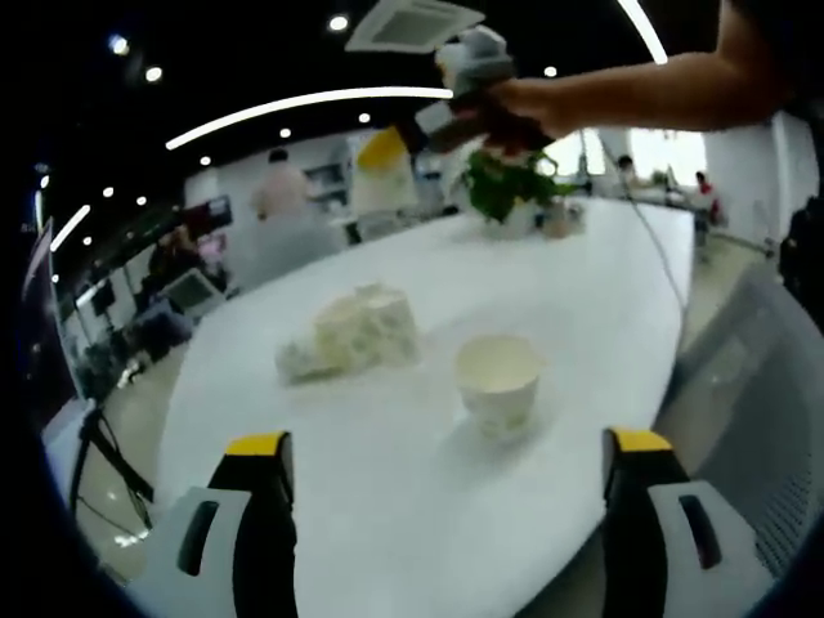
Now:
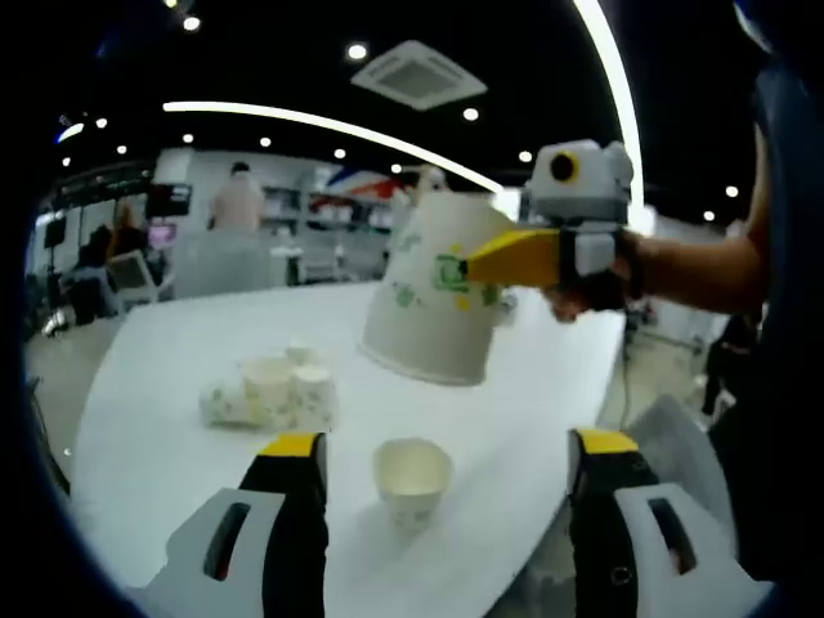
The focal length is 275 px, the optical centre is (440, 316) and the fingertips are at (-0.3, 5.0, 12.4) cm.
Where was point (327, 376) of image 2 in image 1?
[400, 299]
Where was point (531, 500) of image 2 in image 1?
[636, 380]
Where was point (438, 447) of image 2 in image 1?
[523, 338]
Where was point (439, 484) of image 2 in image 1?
[532, 374]
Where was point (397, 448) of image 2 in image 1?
[478, 347]
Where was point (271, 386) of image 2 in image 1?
[343, 322]
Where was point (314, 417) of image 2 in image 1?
[393, 344]
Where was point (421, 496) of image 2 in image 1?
[514, 392]
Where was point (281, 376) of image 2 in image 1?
[352, 311]
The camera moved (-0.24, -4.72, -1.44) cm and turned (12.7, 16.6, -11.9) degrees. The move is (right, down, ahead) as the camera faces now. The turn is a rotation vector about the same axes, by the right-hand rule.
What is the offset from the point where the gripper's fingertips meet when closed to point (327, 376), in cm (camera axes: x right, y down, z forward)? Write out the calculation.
In image 1: (400, 299)
Lens distortion: too large to triangulate
Estimated depth ≈ 32.3 cm
Right of the camera ≈ -14.4 cm
Down from the camera ≈ 7.6 cm
Offset = (right, down, depth) - fingertips = (-14.4, 7.6, 32.3) - (-0.3, 5.0, 12.4) = (-14.1, 2.6, 19.9) cm
Between the fingers? no
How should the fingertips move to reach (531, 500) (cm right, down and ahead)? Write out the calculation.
In image 1: (636, 380)
Lens distortion: too large to triangulate
Estimated depth ≈ 26.0 cm
Right of the camera ≈ 10.7 cm
Down from the camera ≈ 21.7 cm
Offset = (right, down, depth) - fingertips = (10.7, 21.7, 26.0) - (-0.3, 5.0, 12.4) = (11.0, 16.7, 13.6) cm
Between the fingers? no
